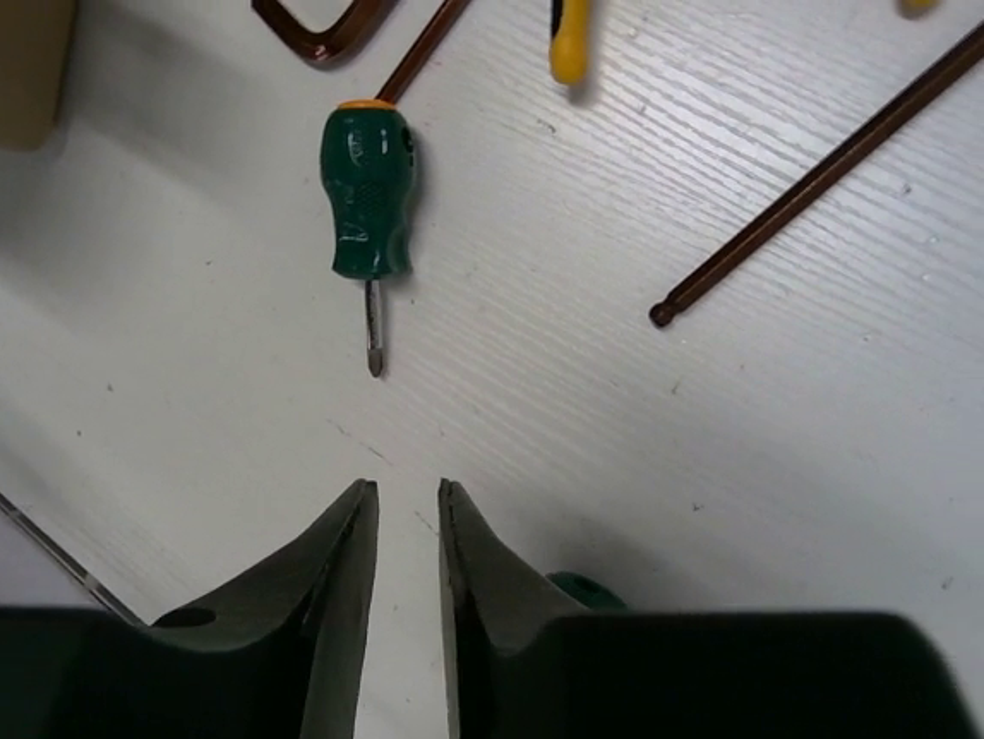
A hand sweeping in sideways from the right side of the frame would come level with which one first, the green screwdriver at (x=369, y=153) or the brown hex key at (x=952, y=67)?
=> The brown hex key
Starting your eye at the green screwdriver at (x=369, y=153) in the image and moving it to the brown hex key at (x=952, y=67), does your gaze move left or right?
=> Right
